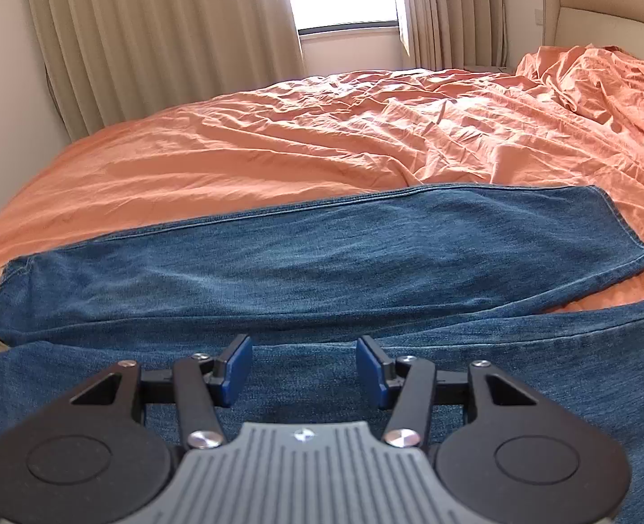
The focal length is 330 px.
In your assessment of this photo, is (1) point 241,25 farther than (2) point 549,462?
Yes

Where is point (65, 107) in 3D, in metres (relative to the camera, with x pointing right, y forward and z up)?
(-1.450, 1.348, 0.889)

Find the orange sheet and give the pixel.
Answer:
(354,130)

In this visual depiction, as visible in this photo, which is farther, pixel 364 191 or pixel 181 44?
pixel 181 44

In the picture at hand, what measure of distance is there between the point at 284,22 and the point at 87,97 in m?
1.160

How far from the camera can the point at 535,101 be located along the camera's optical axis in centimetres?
61.4

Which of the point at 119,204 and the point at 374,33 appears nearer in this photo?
the point at 119,204

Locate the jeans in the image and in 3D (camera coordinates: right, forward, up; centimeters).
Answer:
(309, 265), at (-1.1, 30.9, -0.3)

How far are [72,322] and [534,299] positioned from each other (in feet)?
1.440

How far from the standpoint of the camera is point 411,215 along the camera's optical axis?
0.358 metres

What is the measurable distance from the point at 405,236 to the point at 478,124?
1.321 ft

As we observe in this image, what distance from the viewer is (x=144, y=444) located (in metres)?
0.050

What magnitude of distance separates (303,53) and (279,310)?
5.631ft

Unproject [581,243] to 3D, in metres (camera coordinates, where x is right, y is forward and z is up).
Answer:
(0.280, 0.281, 0.019)

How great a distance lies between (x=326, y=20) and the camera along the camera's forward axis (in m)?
1.530

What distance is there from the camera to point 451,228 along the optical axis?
1.056ft

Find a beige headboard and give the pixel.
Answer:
(601, 18)

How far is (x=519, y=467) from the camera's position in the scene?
4.4 centimetres

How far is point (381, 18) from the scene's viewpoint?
5.094 feet

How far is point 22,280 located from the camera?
1.097ft
